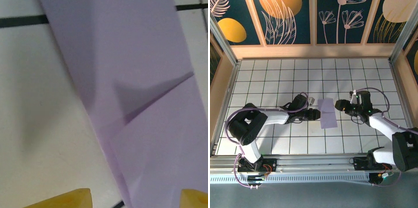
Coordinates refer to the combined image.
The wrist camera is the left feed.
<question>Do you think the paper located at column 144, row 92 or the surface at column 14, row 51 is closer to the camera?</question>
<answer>It's the surface at column 14, row 51.</answer>
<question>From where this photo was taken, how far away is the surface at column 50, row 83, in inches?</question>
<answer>About 4.2 in.</answer>
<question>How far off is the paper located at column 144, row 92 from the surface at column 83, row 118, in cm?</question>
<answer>The distance is about 4.4 cm.</answer>
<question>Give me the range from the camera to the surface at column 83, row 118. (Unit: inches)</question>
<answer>Somewhere near 4.5 in.</answer>
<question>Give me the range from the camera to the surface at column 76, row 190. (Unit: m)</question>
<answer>That's 0.088 m.</answer>
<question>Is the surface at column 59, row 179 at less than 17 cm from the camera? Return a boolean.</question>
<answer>True</answer>
